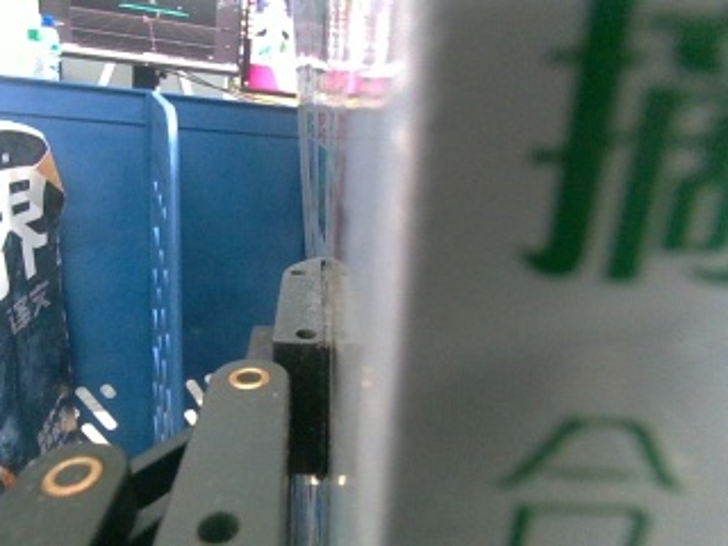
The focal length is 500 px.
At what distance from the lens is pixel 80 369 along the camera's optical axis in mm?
217

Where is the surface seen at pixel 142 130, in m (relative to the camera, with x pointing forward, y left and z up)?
(0.192, 0.090, 0.058)

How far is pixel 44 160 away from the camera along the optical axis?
5.97 inches

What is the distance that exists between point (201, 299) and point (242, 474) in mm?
183

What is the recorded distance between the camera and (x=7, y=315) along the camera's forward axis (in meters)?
0.15

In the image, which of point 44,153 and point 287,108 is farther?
point 287,108

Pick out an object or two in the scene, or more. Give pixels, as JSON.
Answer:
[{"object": "blue divider", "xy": [164, 262]}, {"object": "magazine", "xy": [563, 342]}]

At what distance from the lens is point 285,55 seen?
66.50 inches

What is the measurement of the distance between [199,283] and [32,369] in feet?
0.26

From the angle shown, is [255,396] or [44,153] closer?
[255,396]

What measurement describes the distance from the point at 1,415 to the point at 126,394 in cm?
8.8

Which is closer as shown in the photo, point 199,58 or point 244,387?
point 244,387

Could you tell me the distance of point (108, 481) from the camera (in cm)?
5.8

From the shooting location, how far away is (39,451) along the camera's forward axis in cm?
17.2

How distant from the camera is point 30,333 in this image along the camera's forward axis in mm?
168

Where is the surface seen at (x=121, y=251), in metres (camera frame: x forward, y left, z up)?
(0.205, 0.105, 0.009)

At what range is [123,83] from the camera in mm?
1670

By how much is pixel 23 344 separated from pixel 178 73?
1.80 meters
